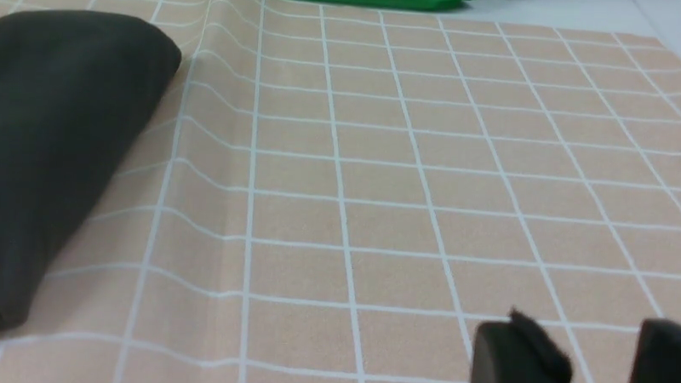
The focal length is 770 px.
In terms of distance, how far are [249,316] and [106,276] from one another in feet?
0.224

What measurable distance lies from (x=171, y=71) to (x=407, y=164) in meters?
0.146

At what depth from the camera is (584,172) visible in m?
0.445

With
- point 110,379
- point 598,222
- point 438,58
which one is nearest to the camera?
point 110,379

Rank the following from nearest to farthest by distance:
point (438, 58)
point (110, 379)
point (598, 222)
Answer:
point (110, 379) < point (598, 222) < point (438, 58)

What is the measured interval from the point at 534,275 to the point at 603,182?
10.3cm

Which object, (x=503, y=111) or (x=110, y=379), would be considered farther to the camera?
(x=503, y=111)

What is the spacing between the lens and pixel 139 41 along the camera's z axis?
40.9cm

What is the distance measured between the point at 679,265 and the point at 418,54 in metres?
0.240

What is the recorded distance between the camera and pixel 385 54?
1.792 ft

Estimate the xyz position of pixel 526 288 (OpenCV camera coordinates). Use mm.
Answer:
(84, 44, 356)

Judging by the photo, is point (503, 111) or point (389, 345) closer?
point (389, 345)

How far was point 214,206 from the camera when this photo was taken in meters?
0.384

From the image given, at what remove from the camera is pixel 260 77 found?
1.609 ft

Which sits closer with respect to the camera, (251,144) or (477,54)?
(251,144)

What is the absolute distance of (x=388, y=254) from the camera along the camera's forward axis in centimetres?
36.5

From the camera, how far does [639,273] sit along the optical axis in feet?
1.218

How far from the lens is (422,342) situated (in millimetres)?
316

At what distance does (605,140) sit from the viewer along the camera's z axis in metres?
0.478

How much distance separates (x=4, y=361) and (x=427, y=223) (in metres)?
0.206

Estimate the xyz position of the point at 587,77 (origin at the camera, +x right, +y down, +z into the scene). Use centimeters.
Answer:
(17.2, -8.0, 54.8)

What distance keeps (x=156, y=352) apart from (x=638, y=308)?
0.209 m

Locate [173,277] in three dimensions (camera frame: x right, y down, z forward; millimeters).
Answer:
(-74, 38, 338)
